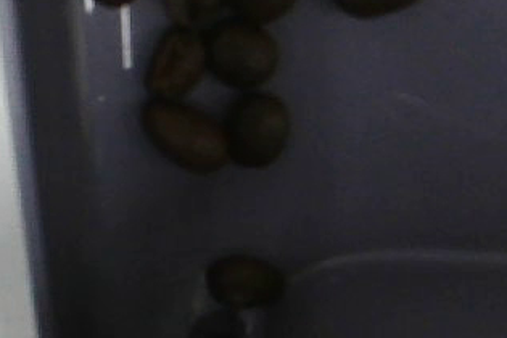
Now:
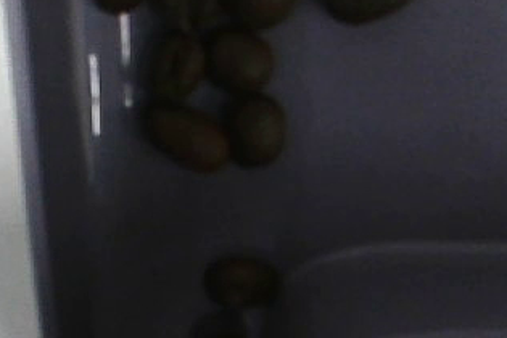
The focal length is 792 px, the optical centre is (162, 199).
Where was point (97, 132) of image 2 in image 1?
moved
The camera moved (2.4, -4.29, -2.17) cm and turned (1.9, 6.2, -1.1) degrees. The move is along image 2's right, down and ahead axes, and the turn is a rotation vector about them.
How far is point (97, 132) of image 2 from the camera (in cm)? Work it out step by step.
In image 1: it moved, so can't triangulate
Estimated depth: about 11.3 cm
